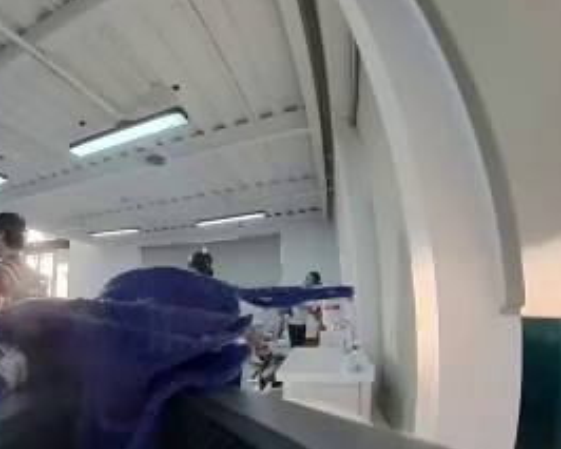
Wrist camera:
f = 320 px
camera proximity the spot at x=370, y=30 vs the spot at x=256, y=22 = The spot at x=370, y=30.
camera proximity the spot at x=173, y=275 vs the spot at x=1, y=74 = The spot at x=173, y=275.
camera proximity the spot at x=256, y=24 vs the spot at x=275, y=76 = The spot at x=256, y=24.
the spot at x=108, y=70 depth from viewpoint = 6.6 ft.
